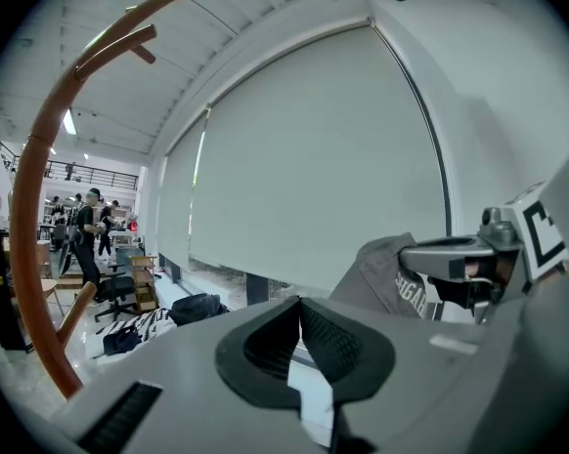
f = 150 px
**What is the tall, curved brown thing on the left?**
A wooden stand with short pegs, like a coat rack.

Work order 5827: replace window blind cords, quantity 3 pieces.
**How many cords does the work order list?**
The work order lists 3 pieces.

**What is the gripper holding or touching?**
The black gripper in front doesn't appear to be holding anything.

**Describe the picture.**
A wide-angle view from a robot gripper shows a bright white room with large window blinds, a wooden stand, a second gripper by a grey garment, and people in the background.

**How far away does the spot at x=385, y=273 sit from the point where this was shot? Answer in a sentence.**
The camera sees the spot at x=385, y=273 at a depth of 14.9 cm.

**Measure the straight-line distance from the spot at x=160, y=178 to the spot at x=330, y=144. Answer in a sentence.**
From the spot at x=160, y=178 to the spot at x=330, y=144 it is 306.4 cm.

